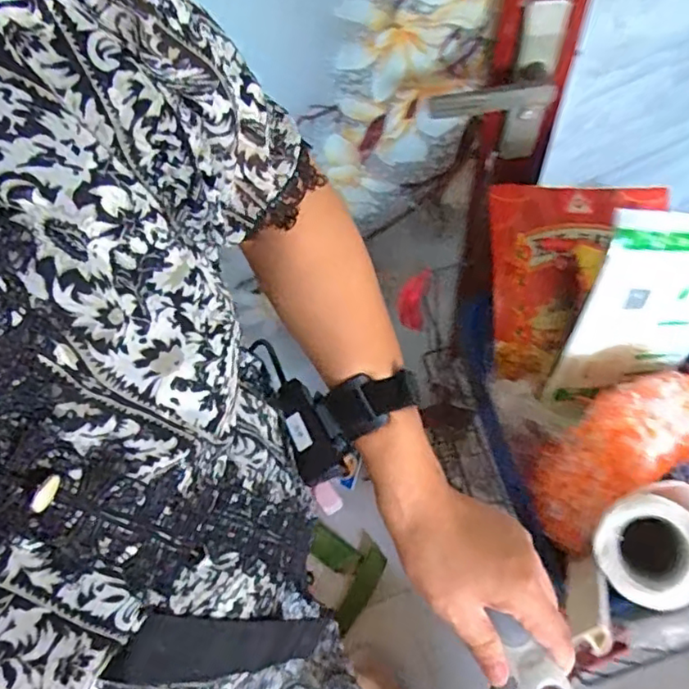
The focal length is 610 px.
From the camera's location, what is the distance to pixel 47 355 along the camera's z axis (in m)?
0.21

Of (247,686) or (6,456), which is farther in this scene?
(247,686)

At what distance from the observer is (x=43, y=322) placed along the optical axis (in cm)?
20.4

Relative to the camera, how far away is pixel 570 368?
23.13 inches

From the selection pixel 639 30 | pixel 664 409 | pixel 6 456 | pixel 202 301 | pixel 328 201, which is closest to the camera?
pixel 6 456

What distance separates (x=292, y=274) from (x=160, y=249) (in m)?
0.15

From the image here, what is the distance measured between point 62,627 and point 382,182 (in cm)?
60.4

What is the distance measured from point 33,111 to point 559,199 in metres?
0.57

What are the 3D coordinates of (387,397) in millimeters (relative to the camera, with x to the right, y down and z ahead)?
(27, 33, 383)

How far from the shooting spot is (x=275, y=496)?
38.8cm

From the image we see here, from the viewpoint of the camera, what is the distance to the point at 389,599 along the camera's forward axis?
1266mm

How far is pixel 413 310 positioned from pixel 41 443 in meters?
0.50

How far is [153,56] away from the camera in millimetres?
227

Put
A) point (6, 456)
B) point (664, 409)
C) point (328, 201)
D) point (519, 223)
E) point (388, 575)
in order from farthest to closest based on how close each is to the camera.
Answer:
point (388, 575), point (519, 223), point (664, 409), point (328, 201), point (6, 456)

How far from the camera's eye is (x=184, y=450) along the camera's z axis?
0.26 meters

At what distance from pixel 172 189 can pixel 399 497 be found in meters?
0.22

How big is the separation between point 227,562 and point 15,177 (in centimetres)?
23.5

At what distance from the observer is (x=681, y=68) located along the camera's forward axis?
3.848ft

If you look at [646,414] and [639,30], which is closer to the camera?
[646,414]

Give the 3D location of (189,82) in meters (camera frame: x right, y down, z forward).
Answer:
(-0.063, -0.107, 0.249)

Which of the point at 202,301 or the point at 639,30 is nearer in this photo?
the point at 202,301

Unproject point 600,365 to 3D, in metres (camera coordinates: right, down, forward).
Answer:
(0.250, 0.021, 0.591)

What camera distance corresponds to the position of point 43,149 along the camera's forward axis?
199mm
